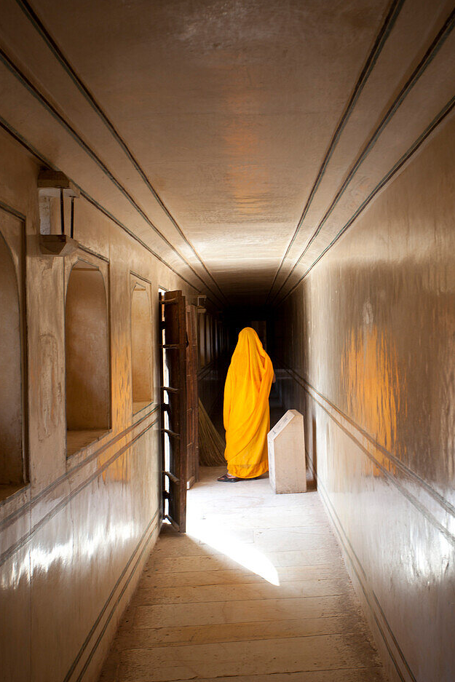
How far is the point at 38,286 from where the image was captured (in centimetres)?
263

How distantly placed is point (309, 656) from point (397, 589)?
36.1 inches

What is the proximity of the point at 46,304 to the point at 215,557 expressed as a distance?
344cm

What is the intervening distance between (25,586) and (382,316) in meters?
2.37

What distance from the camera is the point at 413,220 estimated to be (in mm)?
2667

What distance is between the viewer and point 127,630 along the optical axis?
13.2 feet

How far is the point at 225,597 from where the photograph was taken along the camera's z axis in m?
4.44

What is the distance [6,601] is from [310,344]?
6339 mm

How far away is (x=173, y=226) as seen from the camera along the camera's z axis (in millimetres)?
4934

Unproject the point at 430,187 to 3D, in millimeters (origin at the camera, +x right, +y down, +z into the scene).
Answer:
(882, -667, 2387)

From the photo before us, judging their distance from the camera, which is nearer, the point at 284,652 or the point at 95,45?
the point at 95,45

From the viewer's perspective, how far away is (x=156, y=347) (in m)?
6.04

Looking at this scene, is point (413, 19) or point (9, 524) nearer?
point (413, 19)

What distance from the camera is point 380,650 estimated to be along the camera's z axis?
353 centimetres

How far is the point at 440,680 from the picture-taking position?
7.63 ft

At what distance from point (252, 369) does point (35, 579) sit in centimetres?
625

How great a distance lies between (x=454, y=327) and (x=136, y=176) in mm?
2085

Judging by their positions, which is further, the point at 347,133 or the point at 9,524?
the point at 347,133

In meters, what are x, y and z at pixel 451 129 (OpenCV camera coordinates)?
(0.86, -0.81, 2.11)

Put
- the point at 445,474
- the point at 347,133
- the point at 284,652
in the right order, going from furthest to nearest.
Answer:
1. the point at 284,652
2. the point at 347,133
3. the point at 445,474

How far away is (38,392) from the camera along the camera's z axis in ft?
8.62

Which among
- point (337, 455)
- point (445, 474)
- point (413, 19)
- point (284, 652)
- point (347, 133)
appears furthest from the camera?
point (337, 455)

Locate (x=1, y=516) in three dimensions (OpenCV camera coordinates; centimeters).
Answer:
(-86, 67, 216)
